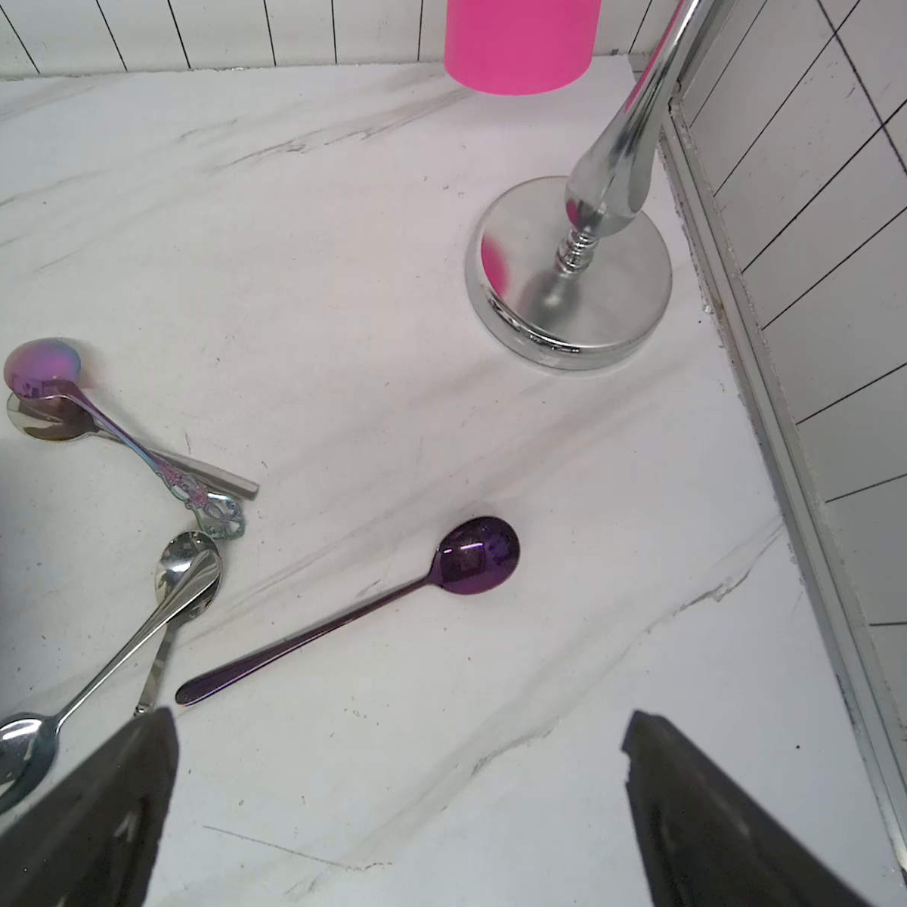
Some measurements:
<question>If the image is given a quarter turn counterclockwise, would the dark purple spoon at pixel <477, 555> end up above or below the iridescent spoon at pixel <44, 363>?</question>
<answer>above</answer>
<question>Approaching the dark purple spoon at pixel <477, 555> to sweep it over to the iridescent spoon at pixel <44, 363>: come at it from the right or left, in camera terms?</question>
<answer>right</answer>
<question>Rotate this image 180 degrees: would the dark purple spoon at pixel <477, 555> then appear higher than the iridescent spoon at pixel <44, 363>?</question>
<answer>yes</answer>
